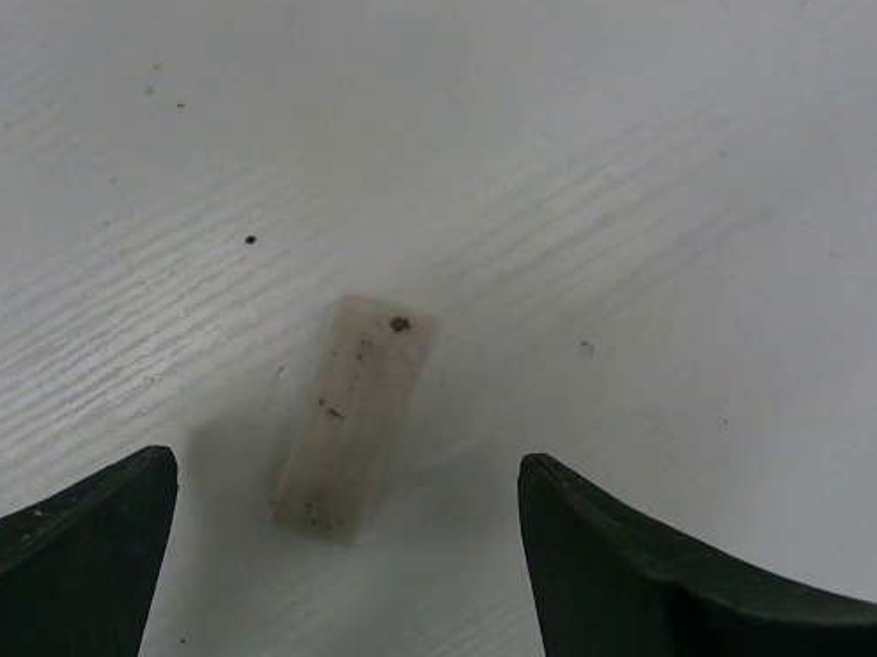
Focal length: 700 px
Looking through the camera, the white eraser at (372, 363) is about 15.5 centimetres away.
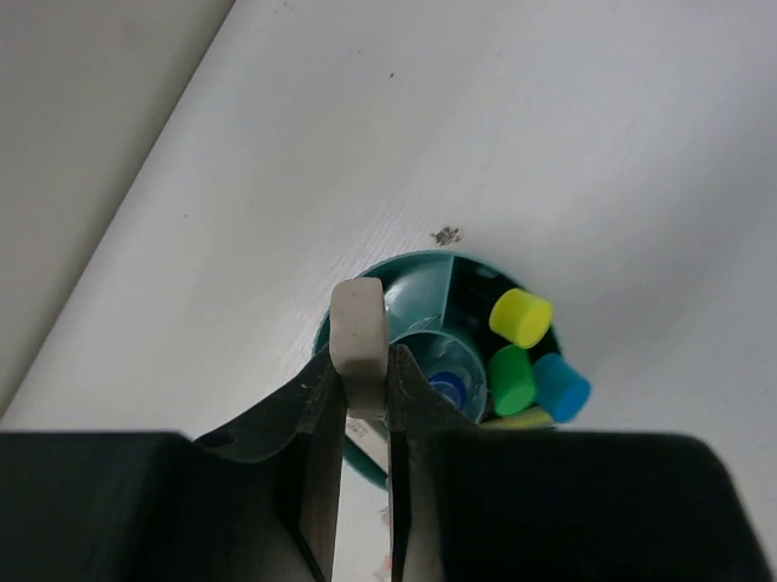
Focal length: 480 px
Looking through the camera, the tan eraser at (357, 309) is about 12.4 centimetres away.
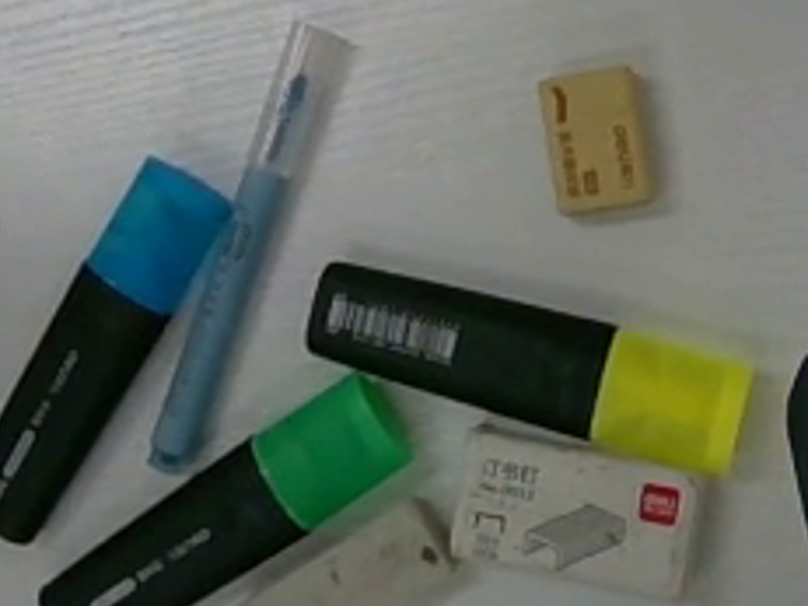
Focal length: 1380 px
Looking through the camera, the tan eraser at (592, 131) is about 32.1 centimetres away.
